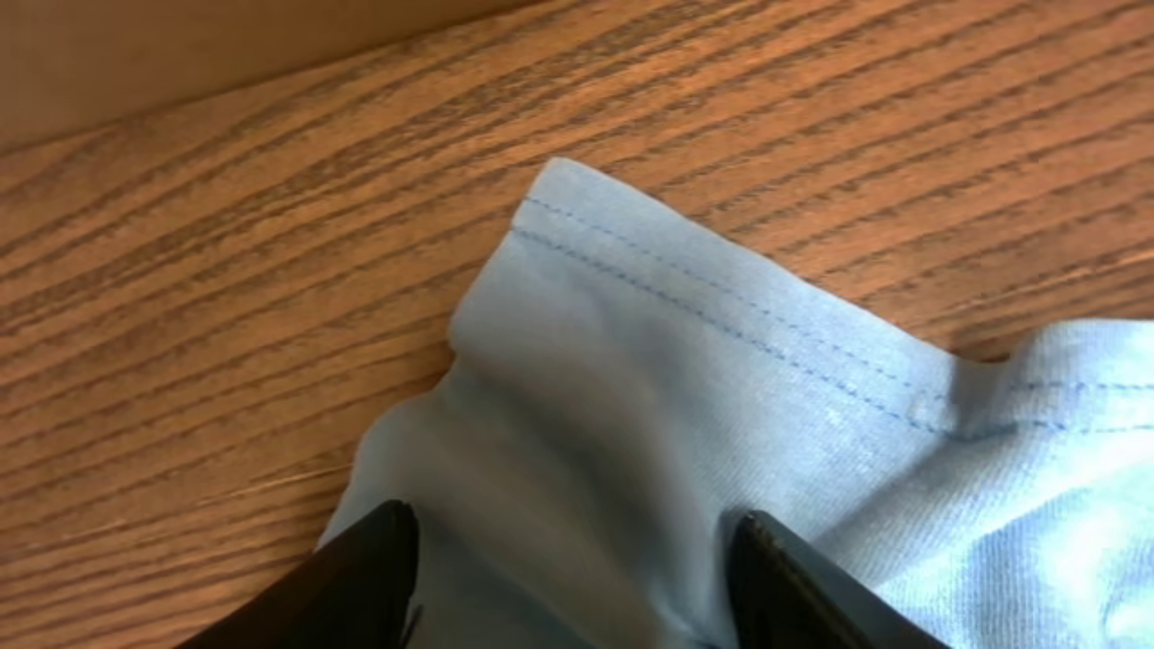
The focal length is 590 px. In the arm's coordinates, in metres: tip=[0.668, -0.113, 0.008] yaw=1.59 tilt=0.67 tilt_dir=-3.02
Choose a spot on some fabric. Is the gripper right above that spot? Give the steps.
Fabric: pixel (671, 393)
Spot straight below the gripper: (575, 528)
Error right in the image ≈ 0.016 m
Error up in the image ≈ 0.023 m
Image right, in the arm's axes = (cos(yaw), sin(yaw)) = (cos(1.59), sin(1.59)) = (-0.019, 1.000)
Image up, in the arm's axes = (-sin(yaw), cos(yaw)) = (-1.000, -0.019)
Move = error right · image right + error up · image up = 0.016 · (-0.019, 1.000) + 0.023 · (-1.000, -0.019) = (-0.023, 0.016) m
Target = tip + move = (0.668, -0.113) + (-0.023, 0.016) = (0.645, -0.097) m
Length of the move = √((-0.023)² + 0.016²) = 0.028 m
Lined up (within 0.02 m)? 0.028 ≥ 0.02, so no
